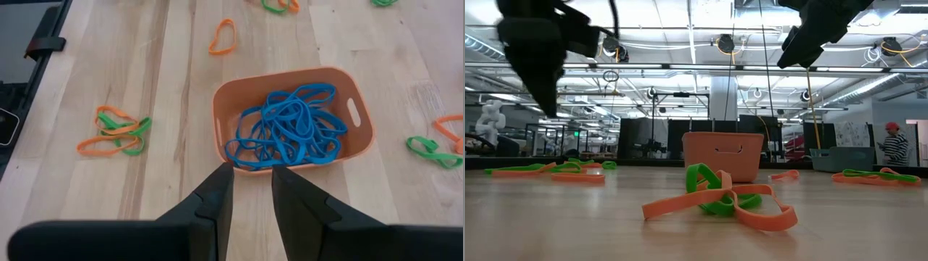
Q: Am I to the right of the orange basket @ (362,137), meaning I should slide left? Write 1 for yes and 0 for no.
A: 0
Q: How far in front of the end effector tip, along its axis, is the orange basket @ (362,137), in inches?
A: 4.9 in
